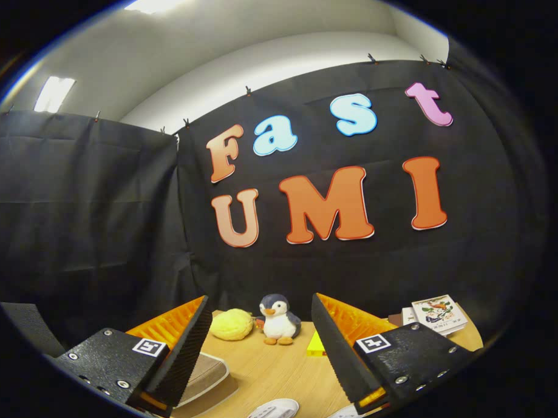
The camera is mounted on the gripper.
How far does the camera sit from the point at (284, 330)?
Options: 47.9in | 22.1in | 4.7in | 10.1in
22.1in
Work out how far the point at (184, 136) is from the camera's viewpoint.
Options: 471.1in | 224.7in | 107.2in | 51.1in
51.1in
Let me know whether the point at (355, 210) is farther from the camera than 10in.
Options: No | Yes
Yes
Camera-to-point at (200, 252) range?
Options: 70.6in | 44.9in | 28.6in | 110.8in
44.9in
